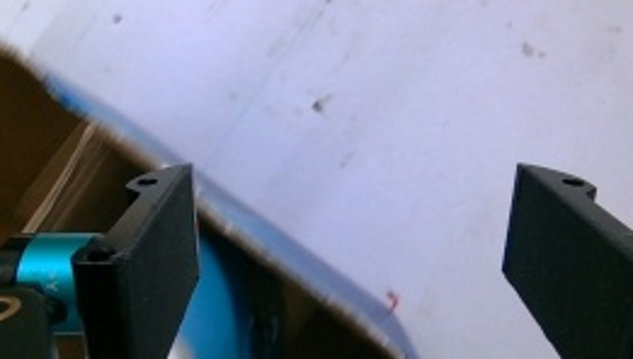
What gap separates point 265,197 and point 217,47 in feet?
0.351

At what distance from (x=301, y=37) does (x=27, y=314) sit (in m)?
0.310

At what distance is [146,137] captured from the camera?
34.7 cm

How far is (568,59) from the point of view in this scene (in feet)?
1.138

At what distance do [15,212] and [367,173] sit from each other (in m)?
0.225

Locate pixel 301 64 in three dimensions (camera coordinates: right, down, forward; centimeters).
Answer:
(-1.0, -7.6, 35.0)

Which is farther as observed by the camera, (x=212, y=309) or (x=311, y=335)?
(x=311, y=335)

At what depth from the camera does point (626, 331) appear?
0.075 metres

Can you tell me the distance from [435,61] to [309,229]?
0.138 meters

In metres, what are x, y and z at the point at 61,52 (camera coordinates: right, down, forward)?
(-0.174, -0.087, 0.356)

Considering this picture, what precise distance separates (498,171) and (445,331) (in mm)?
107

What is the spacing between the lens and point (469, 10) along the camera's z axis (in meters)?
0.353

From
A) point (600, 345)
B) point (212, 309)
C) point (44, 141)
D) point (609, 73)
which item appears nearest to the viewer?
point (600, 345)

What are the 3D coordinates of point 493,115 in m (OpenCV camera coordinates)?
(0.114, -0.041, 0.343)

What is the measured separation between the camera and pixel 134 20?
1.172ft

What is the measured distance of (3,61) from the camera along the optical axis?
26.5 cm

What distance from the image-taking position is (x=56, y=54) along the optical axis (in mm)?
356

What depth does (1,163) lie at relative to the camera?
0.302 meters

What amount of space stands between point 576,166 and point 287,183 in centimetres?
18.5

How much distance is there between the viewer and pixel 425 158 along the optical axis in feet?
1.117

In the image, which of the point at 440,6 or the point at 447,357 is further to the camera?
the point at 440,6

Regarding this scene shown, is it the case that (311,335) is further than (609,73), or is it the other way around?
(609,73)

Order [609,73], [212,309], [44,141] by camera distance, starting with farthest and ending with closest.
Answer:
[609,73]
[44,141]
[212,309]
